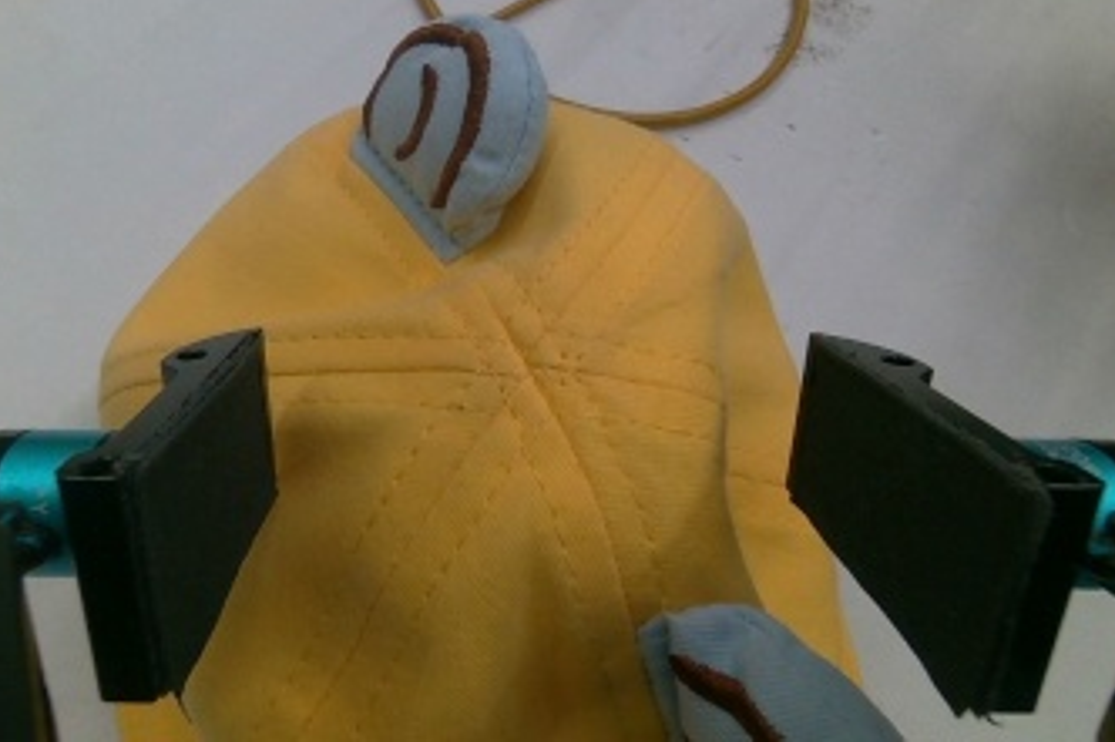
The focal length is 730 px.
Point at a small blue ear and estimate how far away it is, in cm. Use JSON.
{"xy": [448, 146], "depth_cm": 10.9}
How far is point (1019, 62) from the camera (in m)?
0.291
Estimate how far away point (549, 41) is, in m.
0.269
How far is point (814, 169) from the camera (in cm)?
26.3
